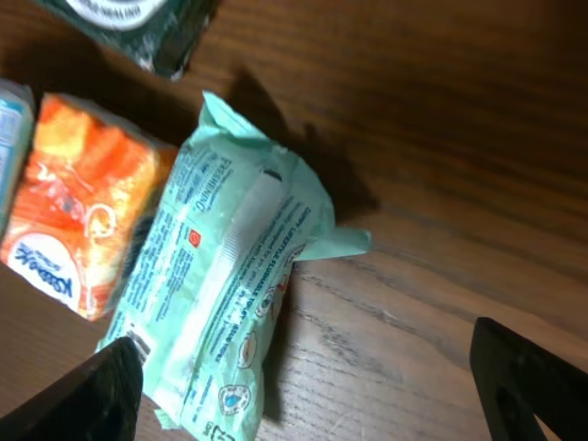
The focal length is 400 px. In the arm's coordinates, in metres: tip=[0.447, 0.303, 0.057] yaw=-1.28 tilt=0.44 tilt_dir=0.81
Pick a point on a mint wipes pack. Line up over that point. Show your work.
Mint wipes pack: pixel (244, 221)
Where the gripper would land: (331, 299)
Error right in the picture: about -0.024 m
Error up in the picture: about 0.032 m
Picture right, in the arm's axes = (cos(yaw), sin(yaw)) = (cos(-1.28), sin(-1.28)) = (0.287, -0.958)
Picture up, in the arm's axes = (-sin(yaw), cos(yaw)) = (0.958, 0.287)
Move = error right * picture right + error up * picture up = -0.024 * (0.287, -0.958) + 0.032 * (0.958, 0.287) = (0.024, 0.032) m
New position = tip + move = (0.447, 0.303) + (0.024, 0.032) = (0.471, 0.335) m
Length of the move = sqrt(0.024^2 + 0.032^2) = 0.040 m
Lined up before moving (within 0.02 m)? 0.040 >= 0.02, so no
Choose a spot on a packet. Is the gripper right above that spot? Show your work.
Packet: pixel (97, 169)
Where the gripper would land: (331, 299)
Error right in the picture: about -0.080 m
Error up in the picture: about 0.050 m
Picture right, in the arm's axes = (cos(yaw), sin(yaw)) = (cos(-1.28), sin(-1.28)) = (0.287, -0.958)
Picture up, in the arm's axes = (-sin(yaw), cos(yaw)) = (0.958, 0.287)
Move = error right * picture right + error up * picture up = -0.080 * (0.287, -0.958) + 0.050 * (0.958, 0.287) = (0.025, 0.091) m
New position = tip + move = (0.447, 0.303) + (0.025, 0.091) = (0.472, 0.394) m
Length of the move = sqrt(0.025^2 + 0.091^2) = 0.094 m
Lined up (within 0.02 m)? 0.094 >= 0.02, so no
